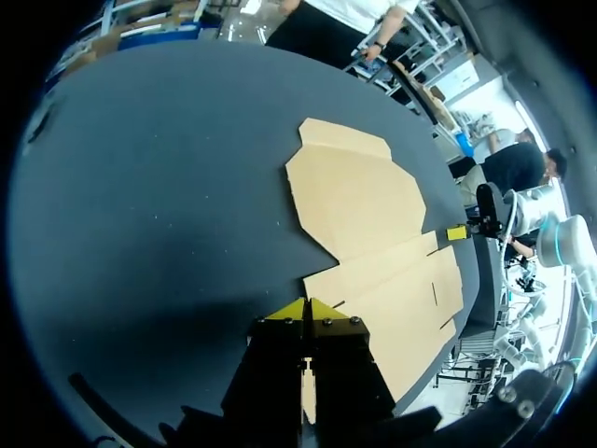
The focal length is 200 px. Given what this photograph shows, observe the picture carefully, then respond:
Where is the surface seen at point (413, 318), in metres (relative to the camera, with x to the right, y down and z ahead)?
(0.153, 0.126, 0.231)

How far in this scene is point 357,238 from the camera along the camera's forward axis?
0.21 m

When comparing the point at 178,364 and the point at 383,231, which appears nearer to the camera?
the point at 178,364

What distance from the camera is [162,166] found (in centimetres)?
13.0

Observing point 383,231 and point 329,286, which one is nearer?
point 329,286

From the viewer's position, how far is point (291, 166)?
0.20 m

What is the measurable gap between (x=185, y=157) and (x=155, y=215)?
0.194 feet

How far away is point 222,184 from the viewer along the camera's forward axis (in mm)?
156

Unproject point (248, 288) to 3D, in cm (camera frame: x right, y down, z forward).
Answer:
(-4.5, 4.5, 14.3)

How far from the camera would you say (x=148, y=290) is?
0.338 feet

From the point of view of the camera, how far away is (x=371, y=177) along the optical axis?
0.862ft

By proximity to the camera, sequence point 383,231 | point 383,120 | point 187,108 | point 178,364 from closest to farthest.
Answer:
1. point 178,364
2. point 187,108
3. point 383,231
4. point 383,120

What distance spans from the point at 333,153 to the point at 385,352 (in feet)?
0.84

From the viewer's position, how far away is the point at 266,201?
172 mm

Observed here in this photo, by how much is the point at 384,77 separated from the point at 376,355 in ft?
11.39

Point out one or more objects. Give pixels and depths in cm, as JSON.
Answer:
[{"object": "box", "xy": [373, 219], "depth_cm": 23.8}]

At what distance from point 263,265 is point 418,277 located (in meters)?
0.23

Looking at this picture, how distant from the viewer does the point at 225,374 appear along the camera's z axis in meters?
0.11
